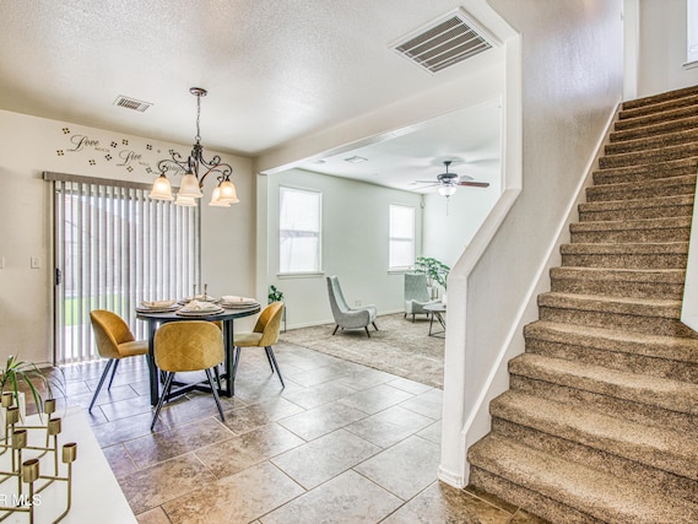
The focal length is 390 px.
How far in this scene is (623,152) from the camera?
3.65 m

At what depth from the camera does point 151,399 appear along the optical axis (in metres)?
3.21

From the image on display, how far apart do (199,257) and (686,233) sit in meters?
5.00

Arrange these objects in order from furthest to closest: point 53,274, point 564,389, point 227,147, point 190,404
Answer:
1. point 227,147
2. point 53,274
3. point 190,404
4. point 564,389

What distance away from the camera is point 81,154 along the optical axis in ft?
14.3

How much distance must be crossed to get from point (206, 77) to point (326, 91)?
1007mm

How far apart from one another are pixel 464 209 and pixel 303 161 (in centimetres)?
442

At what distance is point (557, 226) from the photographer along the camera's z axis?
3.01 metres

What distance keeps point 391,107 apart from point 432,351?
2.97m

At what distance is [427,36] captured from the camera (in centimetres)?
266

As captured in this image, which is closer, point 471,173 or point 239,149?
point 239,149

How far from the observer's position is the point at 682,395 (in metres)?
1.82

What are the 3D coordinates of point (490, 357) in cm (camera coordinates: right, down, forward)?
(81, 55, 227)

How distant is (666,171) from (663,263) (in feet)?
3.25

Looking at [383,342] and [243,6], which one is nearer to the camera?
[243,6]

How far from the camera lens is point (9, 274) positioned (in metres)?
3.97

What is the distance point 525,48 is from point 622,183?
1.53 metres

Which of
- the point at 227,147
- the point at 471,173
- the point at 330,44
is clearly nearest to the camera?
the point at 330,44

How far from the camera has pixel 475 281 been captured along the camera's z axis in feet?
6.91

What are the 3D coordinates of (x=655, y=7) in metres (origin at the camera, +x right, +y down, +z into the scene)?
(4.27, -3.53, 5.48)

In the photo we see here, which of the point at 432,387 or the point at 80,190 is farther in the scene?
the point at 80,190

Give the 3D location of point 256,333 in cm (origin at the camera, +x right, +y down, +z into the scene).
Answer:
(-92, 71, 394)

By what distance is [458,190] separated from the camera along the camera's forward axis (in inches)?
322
